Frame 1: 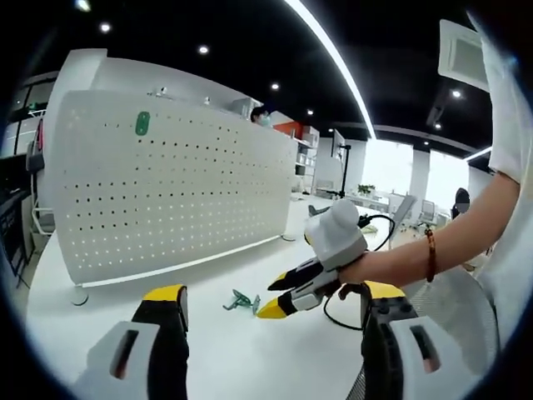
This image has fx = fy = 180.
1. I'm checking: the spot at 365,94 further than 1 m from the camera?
Yes.
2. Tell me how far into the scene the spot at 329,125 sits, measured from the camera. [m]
4.93
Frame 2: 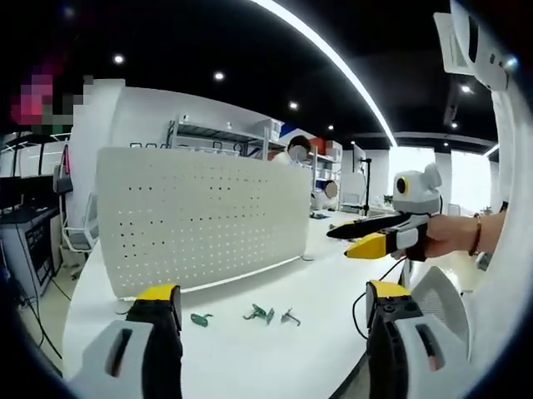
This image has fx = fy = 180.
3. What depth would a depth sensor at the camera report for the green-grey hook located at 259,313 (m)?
0.35
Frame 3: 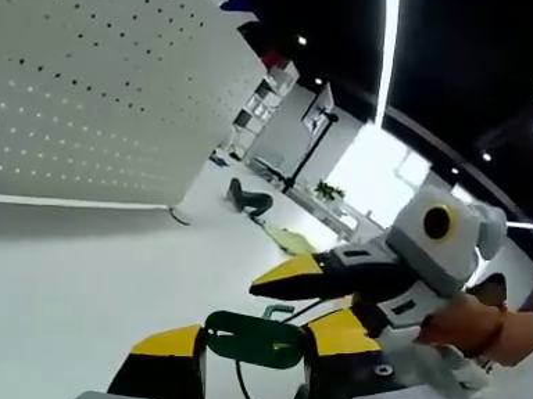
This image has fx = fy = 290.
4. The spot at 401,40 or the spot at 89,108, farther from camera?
spot at 401,40
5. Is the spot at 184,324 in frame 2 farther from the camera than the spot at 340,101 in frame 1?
No.
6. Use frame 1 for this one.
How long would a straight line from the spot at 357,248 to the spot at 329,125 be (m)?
5.64
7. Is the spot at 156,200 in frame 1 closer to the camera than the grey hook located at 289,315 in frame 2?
Yes.
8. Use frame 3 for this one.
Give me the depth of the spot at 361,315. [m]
0.16
